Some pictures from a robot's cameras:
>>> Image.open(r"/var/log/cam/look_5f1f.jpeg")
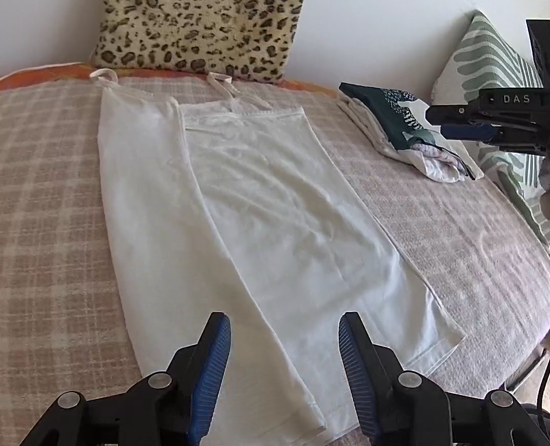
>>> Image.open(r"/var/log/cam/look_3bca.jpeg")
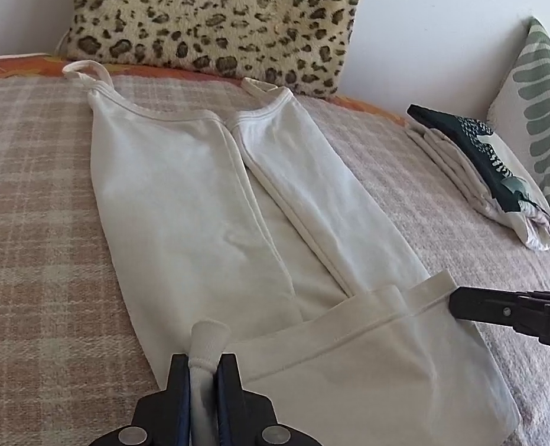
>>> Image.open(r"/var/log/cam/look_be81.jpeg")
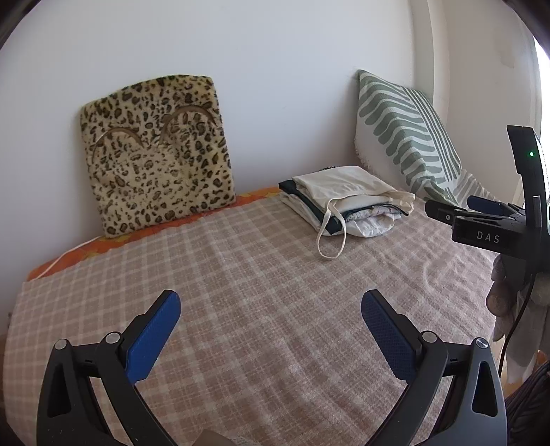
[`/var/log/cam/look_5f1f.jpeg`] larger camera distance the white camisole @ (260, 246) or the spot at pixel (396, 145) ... The spot at pixel (396, 145).
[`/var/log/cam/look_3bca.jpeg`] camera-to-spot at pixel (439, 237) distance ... 12 in.
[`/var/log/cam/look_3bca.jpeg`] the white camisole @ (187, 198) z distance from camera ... 8 in.
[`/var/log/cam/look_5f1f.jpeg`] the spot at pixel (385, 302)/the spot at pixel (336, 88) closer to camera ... The spot at pixel (385, 302).
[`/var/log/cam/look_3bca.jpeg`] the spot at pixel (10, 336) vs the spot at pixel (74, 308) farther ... The spot at pixel (74, 308).
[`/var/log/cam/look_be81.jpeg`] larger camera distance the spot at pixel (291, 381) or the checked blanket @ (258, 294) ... The checked blanket @ (258, 294).
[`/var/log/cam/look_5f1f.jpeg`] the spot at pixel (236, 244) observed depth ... 10 in.
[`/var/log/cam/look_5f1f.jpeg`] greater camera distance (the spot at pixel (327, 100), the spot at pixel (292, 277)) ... The spot at pixel (327, 100).
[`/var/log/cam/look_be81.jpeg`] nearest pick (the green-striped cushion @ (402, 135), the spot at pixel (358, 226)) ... The spot at pixel (358, 226).
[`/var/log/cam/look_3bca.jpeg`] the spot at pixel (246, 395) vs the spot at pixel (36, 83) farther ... The spot at pixel (36, 83).
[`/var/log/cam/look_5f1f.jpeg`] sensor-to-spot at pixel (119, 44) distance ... 17 in.
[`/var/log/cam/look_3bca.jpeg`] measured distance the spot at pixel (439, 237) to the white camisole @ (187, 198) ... 9 in.
